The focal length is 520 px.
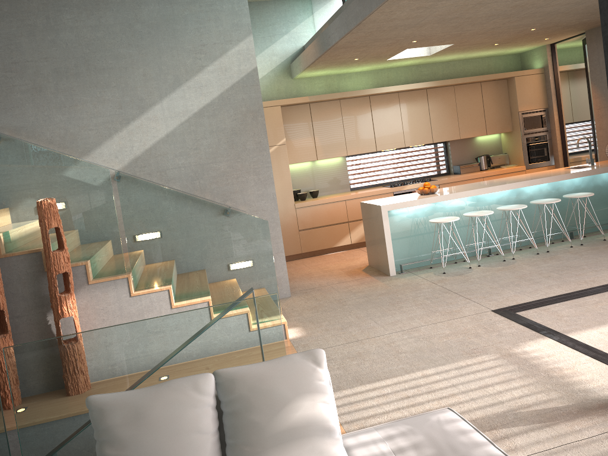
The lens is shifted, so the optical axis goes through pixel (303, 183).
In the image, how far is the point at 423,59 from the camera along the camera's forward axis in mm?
8839

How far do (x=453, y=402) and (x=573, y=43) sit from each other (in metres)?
8.37

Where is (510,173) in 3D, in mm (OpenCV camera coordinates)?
(3634, -181, 9214)

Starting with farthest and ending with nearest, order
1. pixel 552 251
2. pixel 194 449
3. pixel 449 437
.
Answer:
1. pixel 552 251
2. pixel 449 437
3. pixel 194 449

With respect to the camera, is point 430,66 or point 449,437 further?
point 430,66

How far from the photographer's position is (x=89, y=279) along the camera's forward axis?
14.7 feet

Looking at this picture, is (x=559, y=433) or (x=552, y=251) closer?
(x=559, y=433)

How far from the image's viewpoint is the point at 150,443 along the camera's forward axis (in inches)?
76.3

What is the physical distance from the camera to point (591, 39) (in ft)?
26.8

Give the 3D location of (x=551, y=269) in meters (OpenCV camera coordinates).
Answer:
(2.77, 0.96, 5.87)

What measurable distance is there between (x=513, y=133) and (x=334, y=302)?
5.47m

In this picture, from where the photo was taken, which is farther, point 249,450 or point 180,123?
point 180,123

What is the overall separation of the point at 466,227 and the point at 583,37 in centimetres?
449

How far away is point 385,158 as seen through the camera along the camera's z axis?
952 cm

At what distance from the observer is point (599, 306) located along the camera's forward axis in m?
4.62

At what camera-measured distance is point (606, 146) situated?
7.80 metres

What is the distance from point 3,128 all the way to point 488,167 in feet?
25.2

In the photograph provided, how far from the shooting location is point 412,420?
2459 millimetres

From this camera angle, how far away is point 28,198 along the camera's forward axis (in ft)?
14.5

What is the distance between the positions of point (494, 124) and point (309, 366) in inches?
322

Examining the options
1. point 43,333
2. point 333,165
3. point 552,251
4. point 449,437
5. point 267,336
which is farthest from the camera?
point 333,165

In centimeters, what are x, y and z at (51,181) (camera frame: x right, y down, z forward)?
(-215, -2, 447)

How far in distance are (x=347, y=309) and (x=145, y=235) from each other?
2.23m
